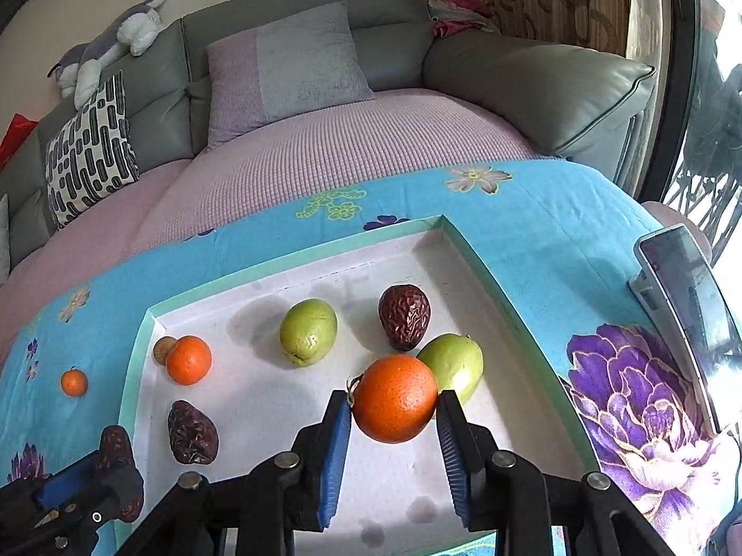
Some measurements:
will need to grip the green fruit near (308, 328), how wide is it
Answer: I'd say 0.042m.
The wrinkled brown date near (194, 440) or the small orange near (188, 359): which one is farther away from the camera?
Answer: The more distant is the small orange.
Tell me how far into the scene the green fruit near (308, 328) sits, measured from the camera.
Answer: I'd estimate 0.196m.
